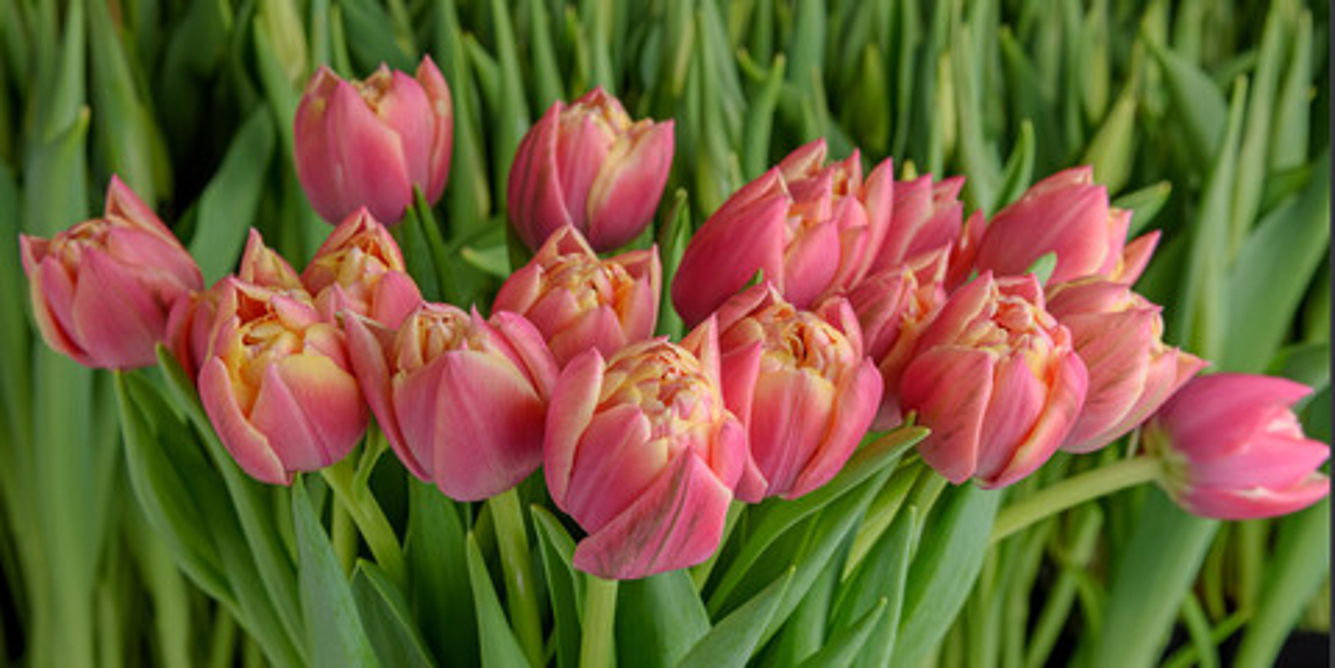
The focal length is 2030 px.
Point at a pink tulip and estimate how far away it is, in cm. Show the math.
Position in the image: (643, 455)
Endpoints: (635, 577), (654, 340)
Span in the image = √((654 - 635)² + (577 - 340)²) = 238 px
Real span ≈ 5.7 cm
Depth = focal length · real span / span in the image = 2030 · 5.7 / 238 = 48.6 cm
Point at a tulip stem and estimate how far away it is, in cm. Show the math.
Position in the image: (1074, 494)
Endpoints: (994, 527), (1158, 460)
Span in the image = √((1158 - 994)² + (527 - 460)²) = 177 px
Real span ≈ 5.7 cm
Depth = focal length · real span / span in the image = 2030 · 5.7 / 177 = 65.4 cm
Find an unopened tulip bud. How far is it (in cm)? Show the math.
Position in the image: (109, 285)
Endpoints: (59, 352), (157, 218)
Span in the image = √((157 - 59)² + (352 - 218)²) = 166 px
Real span ≈ 4.6 cm
Depth = focal length · real span / span in the image = 2030 · 4.6 / 166 = 56.3 cm
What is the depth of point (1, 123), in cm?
86.3
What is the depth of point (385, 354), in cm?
51.5
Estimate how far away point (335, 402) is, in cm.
51.6
